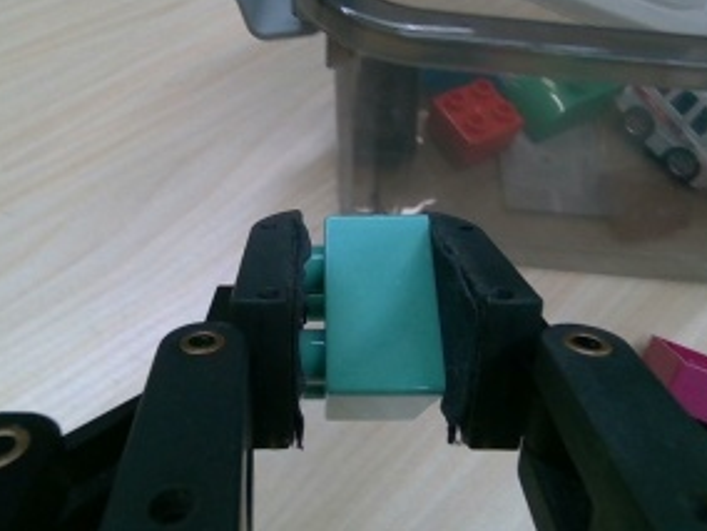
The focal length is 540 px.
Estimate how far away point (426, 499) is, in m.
0.188
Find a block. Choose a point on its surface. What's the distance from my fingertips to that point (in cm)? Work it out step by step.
Where the fingertips would meet: pixel (361, 268), depth ~ 11.4 cm
Block: pixel (384, 380), depth ~ 8.9 cm
Ahead = object depth - fingertip depth = 8.9 - 11.4 = -2.5 cm
Right of the fingertips ~ 0.2 cm
Down from the fingertips ~ 1.7 cm
Total distance = sqrt(ahead**2 + right**2 + down**2) = sqrt((-2.5)**2 + 0.2**2 + 1.7**2) = 3.0 cm
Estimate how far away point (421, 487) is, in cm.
19.0
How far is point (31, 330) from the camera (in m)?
0.219
